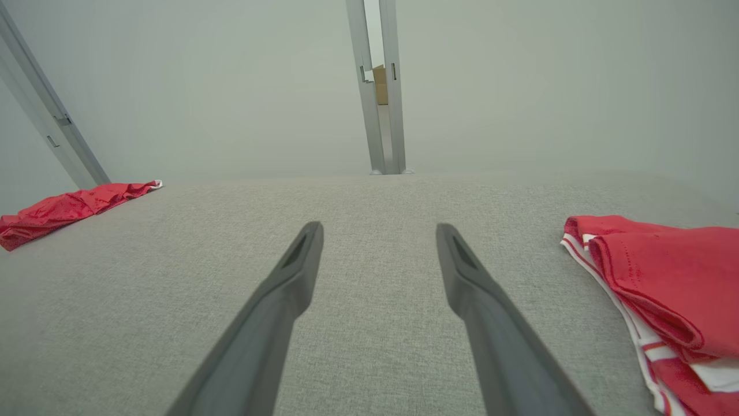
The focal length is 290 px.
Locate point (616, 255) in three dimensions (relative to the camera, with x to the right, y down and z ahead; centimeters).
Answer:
(19.2, 3.7, 21.6)

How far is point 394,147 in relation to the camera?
2.430ft

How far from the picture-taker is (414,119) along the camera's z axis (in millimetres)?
691

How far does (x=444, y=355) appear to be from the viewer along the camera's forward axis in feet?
0.657

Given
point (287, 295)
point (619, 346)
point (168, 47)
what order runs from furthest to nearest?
point (168, 47) > point (619, 346) > point (287, 295)

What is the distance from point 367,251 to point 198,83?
0.736 meters

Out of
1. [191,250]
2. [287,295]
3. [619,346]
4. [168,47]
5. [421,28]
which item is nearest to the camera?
[287,295]

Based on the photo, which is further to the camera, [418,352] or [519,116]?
[519,116]

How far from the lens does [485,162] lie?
0.715m

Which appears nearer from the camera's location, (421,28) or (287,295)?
(287,295)

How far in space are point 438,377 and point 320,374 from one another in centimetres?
8.2

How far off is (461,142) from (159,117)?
85.9 centimetres

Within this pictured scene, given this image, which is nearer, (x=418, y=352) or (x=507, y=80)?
(x=418, y=352)

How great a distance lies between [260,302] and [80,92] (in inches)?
46.69

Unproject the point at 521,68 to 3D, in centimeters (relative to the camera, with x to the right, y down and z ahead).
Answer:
(32.1, -29.3, 59.4)

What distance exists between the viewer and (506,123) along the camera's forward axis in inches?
25.86

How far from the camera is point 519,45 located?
57.2cm

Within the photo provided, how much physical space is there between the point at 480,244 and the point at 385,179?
208 mm

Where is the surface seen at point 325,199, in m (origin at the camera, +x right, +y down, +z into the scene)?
(-0.063, -0.010, 0.408)

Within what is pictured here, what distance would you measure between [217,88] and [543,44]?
2.537 ft

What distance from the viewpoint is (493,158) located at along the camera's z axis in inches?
27.77

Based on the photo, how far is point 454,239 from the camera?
3.94 inches

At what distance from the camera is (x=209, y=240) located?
1.152 feet
